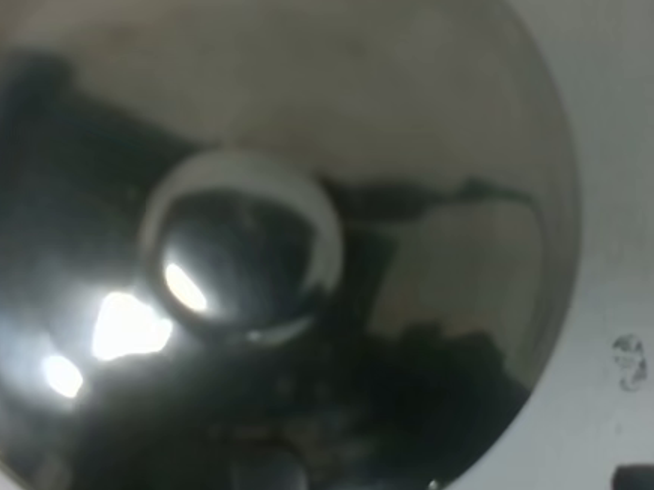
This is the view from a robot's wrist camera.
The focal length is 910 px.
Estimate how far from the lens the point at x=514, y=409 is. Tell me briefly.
It's about 186mm away.

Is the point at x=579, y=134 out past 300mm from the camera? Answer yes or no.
No.

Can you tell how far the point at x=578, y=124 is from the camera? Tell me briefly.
Somewhere near 183mm.

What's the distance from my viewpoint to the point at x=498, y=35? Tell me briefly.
It's about 178mm away.

